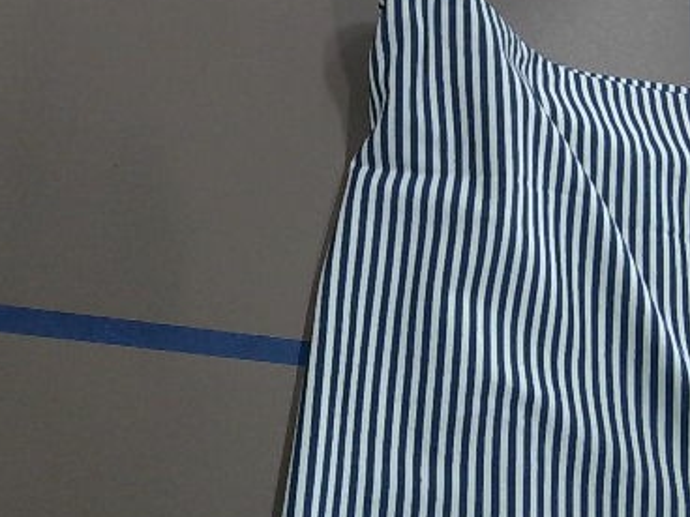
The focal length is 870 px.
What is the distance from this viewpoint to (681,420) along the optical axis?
1.158 feet

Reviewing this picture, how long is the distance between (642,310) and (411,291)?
0.097 m

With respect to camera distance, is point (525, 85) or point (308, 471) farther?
point (525, 85)

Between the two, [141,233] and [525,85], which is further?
[525,85]

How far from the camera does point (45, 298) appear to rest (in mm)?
332

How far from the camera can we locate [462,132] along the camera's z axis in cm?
36.5

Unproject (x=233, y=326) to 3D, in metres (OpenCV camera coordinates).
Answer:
(-0.043, 0.026, 0.341)

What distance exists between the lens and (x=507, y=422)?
1.128ft

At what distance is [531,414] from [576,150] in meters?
0.119

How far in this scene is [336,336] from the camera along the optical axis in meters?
0.346

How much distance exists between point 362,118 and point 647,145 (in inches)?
5.14

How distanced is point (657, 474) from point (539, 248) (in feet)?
0.336

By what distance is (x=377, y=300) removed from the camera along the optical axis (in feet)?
1.155

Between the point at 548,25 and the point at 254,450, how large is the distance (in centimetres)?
23.7

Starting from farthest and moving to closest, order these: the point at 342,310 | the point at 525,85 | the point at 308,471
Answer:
the point at 525,85, the point at 342,310, the point at 308,471

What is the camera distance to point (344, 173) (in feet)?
1.209

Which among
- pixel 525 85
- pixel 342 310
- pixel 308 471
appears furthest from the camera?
pixel 525 85

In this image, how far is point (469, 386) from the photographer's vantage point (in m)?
0.344

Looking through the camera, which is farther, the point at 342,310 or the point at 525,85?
the point at 525,85

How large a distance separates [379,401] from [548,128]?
5.47 inches

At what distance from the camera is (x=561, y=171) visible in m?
0.371

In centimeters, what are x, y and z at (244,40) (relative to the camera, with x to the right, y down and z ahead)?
(-4.3, -9.4, 37.6)

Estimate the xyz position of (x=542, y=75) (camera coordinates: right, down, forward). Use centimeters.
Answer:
(9.1, -8.4, 39.5)
